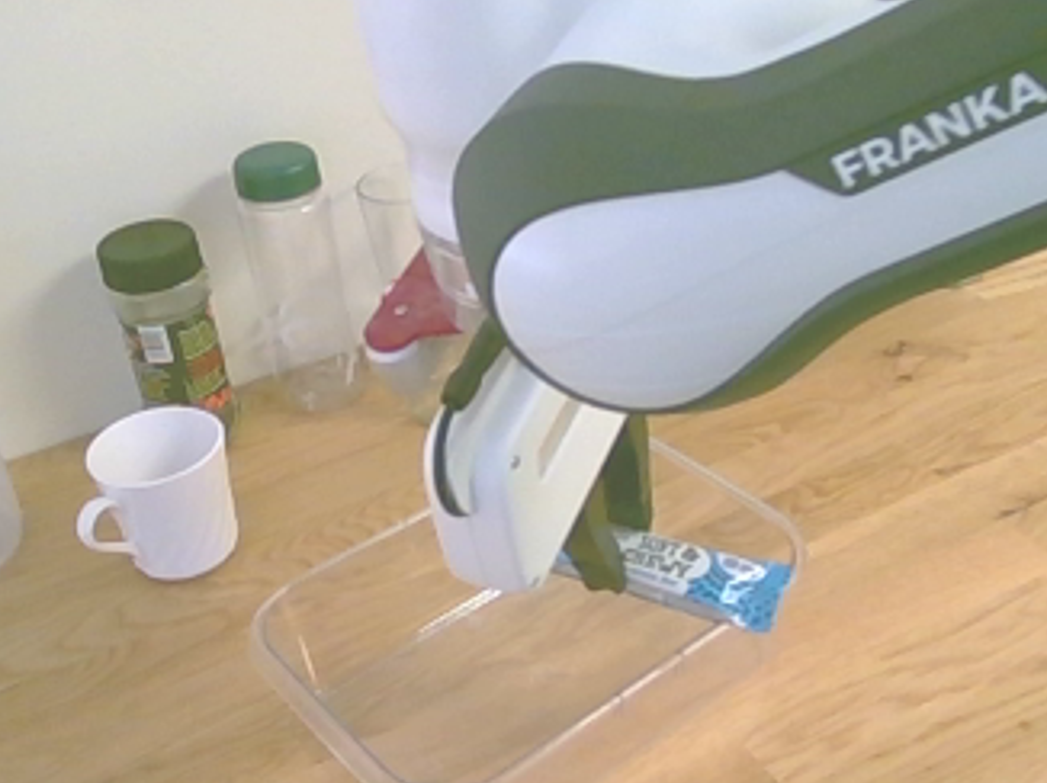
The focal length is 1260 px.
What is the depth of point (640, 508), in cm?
59.6
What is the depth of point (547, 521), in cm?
47.8
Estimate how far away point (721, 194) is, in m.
0.278
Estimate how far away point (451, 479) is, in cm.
43.5
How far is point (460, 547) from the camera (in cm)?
46.8
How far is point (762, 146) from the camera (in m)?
0.269
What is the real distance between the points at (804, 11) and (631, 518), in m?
0.319
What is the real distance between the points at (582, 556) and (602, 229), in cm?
30.6
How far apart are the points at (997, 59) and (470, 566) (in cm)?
28.3
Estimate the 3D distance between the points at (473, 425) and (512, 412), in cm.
1.4
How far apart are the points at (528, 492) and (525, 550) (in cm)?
2.2
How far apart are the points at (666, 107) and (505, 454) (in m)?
0.180
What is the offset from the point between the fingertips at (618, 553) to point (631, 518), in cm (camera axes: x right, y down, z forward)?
0.6, -1.7, -0.5
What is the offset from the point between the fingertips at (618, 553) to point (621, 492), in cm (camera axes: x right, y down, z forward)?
0.0, -3.0, -1.7
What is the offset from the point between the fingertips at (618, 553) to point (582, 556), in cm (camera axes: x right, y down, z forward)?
-1.8, 0.0, -2.9
